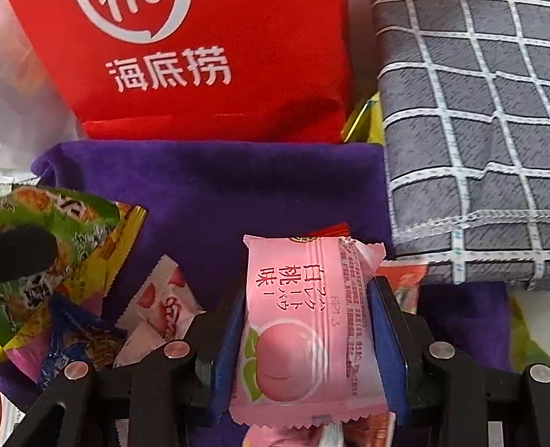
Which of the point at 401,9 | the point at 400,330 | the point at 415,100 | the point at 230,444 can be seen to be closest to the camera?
the point at 400,330

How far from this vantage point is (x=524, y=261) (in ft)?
0.421

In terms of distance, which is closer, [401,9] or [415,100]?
[415,100]

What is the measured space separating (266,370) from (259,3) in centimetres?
16.2

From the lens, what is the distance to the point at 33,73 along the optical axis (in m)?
0.231

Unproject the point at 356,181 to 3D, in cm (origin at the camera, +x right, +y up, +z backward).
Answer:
(4.9, 2.5, -20.2)

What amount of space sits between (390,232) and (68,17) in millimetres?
244

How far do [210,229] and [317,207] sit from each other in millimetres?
72

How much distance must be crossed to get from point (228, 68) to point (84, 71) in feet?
0.382

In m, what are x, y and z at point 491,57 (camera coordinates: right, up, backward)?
(0.148, 0.114, -0.183)

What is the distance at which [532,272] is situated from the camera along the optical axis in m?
0.126

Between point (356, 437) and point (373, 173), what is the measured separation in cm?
14.4

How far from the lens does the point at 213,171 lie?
234 millimetres

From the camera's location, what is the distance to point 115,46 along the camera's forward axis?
0.183 meters

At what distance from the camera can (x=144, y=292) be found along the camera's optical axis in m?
0.185

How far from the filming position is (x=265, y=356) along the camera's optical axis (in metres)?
0.096

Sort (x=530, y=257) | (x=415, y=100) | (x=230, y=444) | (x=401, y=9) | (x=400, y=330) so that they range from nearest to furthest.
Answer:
(x=400, y=330) → (x=530, y=257) → (x=230, y=444) → (x=415, y=100) → (x=401, y=9)

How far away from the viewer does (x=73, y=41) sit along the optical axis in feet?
0.597

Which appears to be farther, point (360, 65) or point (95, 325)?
point (360, 65)

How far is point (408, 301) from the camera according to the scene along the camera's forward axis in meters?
0.142

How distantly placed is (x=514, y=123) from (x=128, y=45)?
242 mm

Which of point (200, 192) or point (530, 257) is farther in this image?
point (200, 192)

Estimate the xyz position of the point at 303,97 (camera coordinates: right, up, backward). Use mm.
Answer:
(17, 76, -197)
